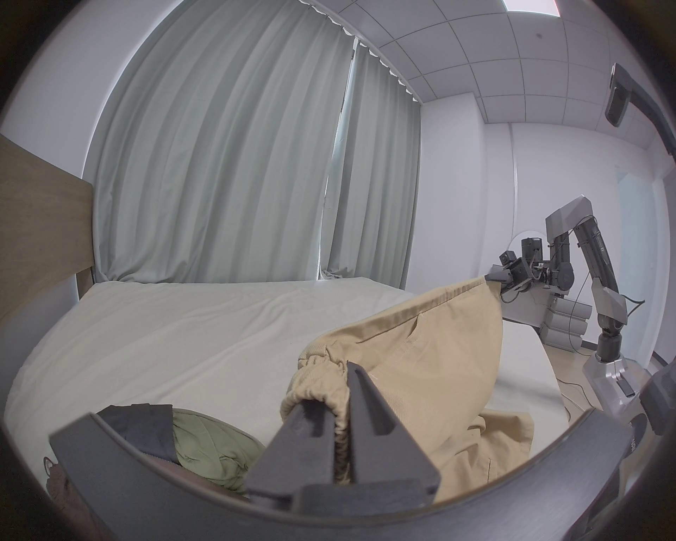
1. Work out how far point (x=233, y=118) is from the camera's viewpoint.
76.0 cm
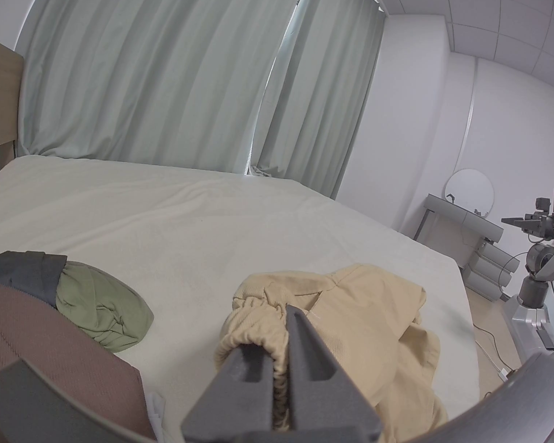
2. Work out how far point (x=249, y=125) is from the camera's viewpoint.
120.8 cm
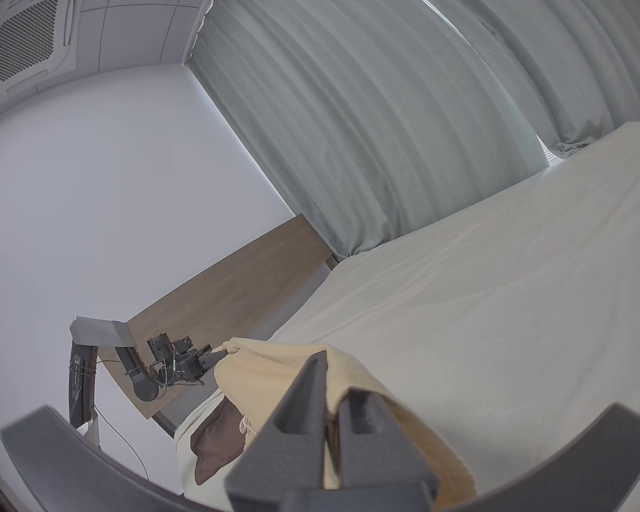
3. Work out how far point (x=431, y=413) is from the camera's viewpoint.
24.6 cm
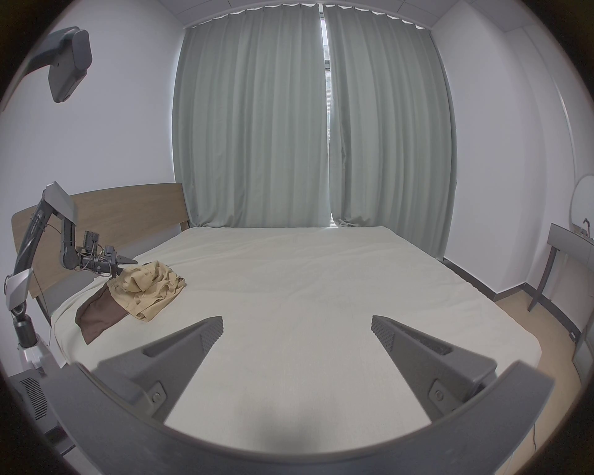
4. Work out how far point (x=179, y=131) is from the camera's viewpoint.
115.0 cm
